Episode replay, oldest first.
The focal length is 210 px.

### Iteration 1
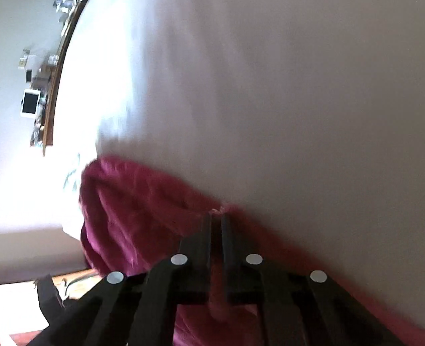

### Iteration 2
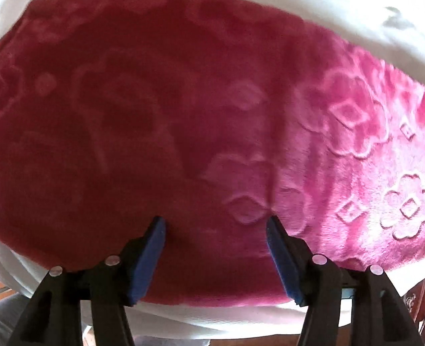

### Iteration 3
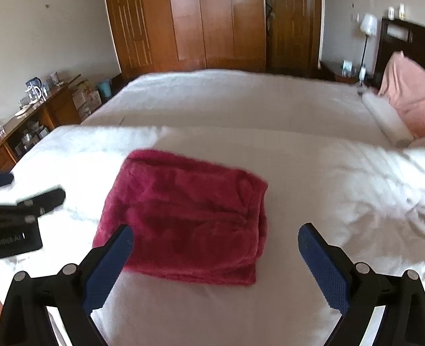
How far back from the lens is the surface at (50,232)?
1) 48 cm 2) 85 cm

1)

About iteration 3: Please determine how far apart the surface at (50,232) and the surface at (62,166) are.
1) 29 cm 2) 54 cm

1)

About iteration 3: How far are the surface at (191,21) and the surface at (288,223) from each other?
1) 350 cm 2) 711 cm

1)

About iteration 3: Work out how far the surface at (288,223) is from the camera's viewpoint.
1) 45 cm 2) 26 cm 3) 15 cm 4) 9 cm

1)

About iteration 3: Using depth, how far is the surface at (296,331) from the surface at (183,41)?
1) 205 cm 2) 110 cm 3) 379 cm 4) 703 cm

3)

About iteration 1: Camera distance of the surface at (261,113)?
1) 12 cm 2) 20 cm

1)

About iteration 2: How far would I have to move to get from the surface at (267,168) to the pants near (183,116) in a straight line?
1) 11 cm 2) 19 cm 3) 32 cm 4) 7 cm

4)

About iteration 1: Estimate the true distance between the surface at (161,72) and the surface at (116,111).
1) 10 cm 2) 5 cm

1)

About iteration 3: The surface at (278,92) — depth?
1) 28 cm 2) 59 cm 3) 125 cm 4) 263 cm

3)

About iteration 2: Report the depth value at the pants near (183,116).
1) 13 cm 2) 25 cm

1)

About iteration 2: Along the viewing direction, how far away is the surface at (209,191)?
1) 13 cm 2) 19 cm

1)

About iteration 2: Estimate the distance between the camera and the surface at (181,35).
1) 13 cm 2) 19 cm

1)

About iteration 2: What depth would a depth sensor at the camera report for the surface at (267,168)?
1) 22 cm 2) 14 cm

2)

